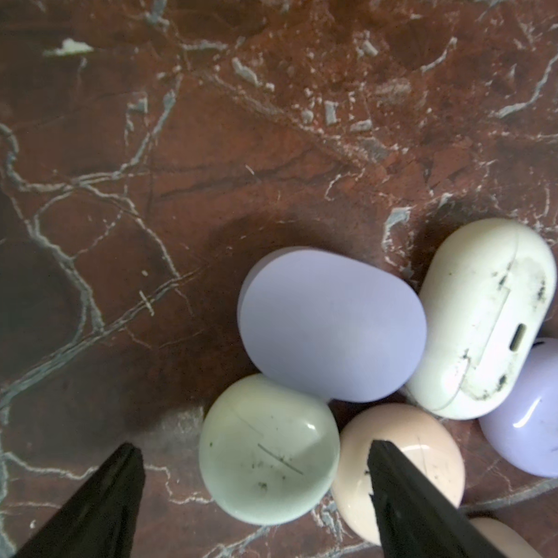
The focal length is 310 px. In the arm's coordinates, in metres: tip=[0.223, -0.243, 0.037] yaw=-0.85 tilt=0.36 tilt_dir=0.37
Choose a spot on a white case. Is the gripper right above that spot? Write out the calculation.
White case: at (486, 293)
Spot straight below the gripper: (253, 442)
Offset right in the picture: about 0.074 m
Offset up in the picture: about 0.044 m
Picture right, in the arm's axes = (cos(yaw), sin(yaw)) = (cos(-0.85), sin(-0.85)) = (0.660, -0.751)
Picture up, in the arm's axes = (-sin(yaw), cos(yaw)) = (0.751, 0.660)
Move = offset right * picture right + offset up * picture up = 0.074 * (0.660, -0.751) + 0.044 * (0.751, 0.660) = (0.082, -0.027) m
New position = tip + move = (0.223, -0.243) + (0.082, -0.027) = (0.305, -0.270) m
Distance to move = sqrt(0.082^2 + (-0.027)^2) = 0.086 m
Lined up (within 0.02 m)? 0.086 >= 0.02, so no
